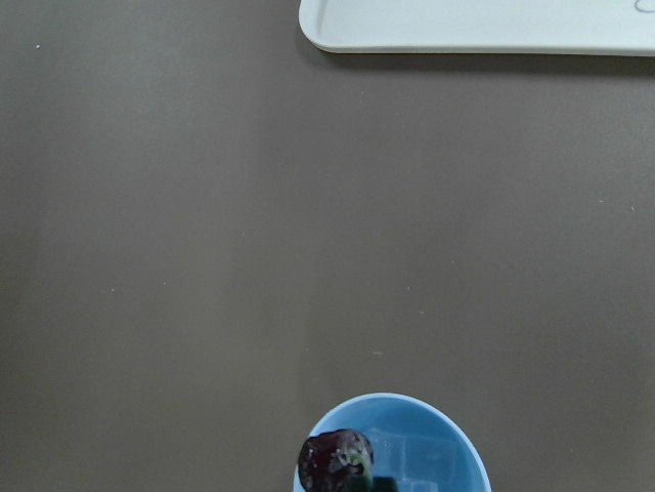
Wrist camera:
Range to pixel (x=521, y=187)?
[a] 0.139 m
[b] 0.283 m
[b]
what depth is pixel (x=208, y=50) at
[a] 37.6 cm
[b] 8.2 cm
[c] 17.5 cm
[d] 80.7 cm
[a]
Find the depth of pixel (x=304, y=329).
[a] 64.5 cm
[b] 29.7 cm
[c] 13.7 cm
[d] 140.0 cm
[b]
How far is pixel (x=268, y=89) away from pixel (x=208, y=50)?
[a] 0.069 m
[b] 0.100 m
[a]
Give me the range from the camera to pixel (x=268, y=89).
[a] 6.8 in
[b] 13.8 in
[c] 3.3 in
[b]
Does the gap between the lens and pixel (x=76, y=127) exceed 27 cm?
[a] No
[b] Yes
[b]
